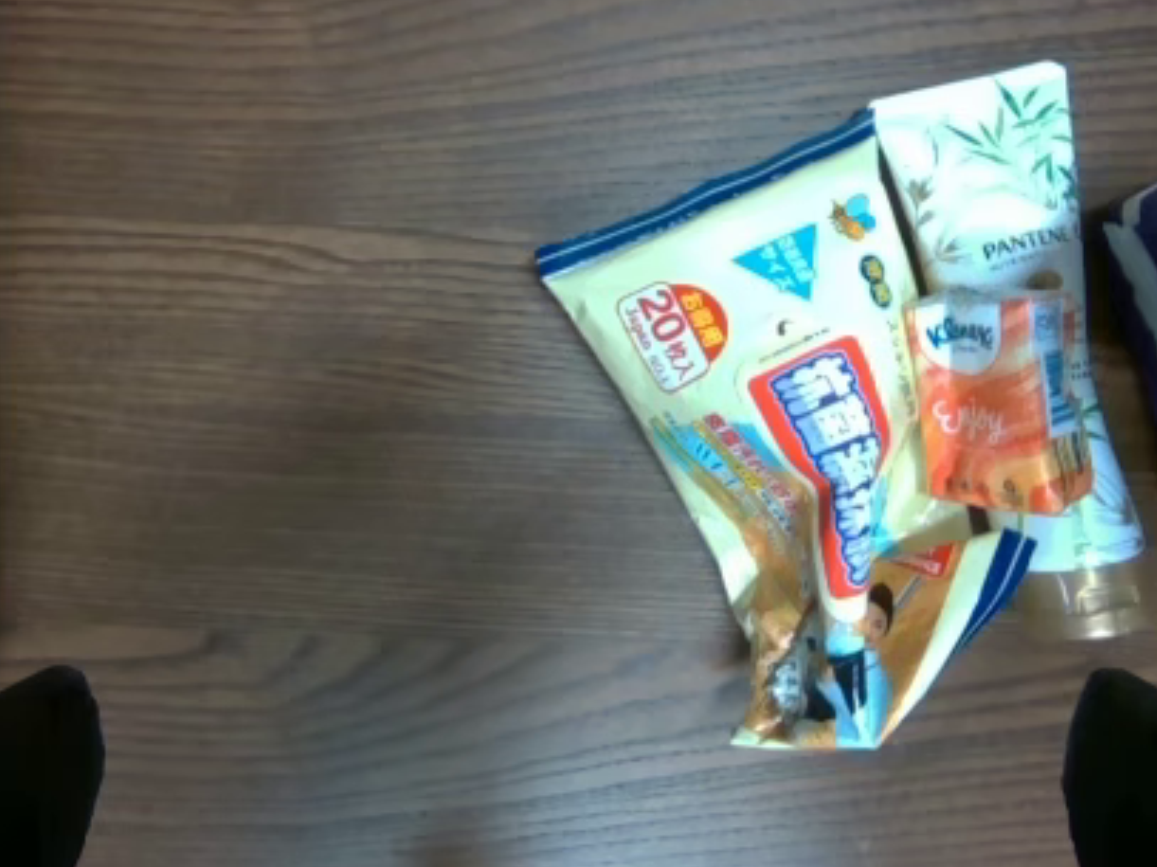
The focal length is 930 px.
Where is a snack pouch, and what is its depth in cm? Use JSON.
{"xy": [737, 294], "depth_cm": 32.8}
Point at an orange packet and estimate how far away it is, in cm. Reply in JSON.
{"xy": [990, 336], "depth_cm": 30.6}
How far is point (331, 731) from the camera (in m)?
0.371
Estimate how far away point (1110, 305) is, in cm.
36.8
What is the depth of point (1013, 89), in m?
0.349
